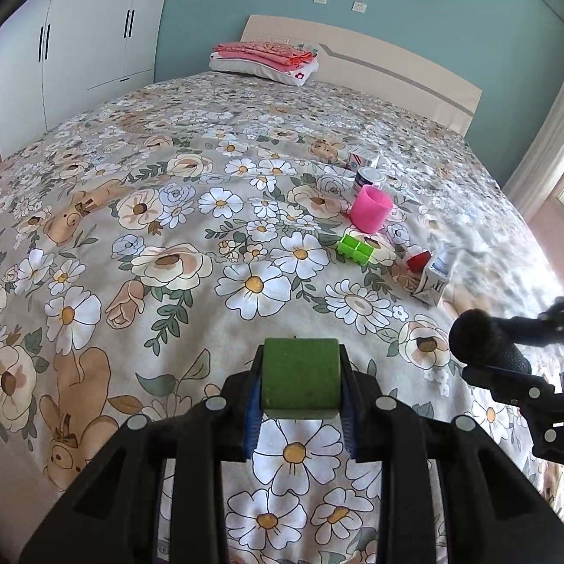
Suppose someone pokes the pink cup so it slides right in the picture; does it go away from the centre or toward the centre of the frame? Answer: away from the centre
In normalised coordinates running from -1 at the left edge to +1 at the right edge, is the pink cup's horizontal coordinate negative or positive? Answer: positive
